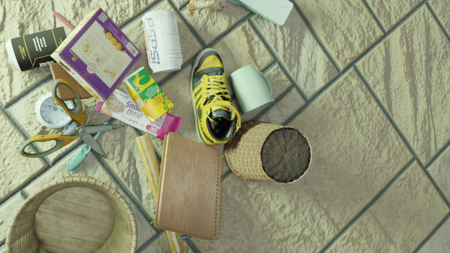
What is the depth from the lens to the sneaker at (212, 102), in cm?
100.4
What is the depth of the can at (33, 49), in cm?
92.3
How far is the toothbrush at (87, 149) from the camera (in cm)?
96.6
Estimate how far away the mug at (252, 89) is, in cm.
106.3
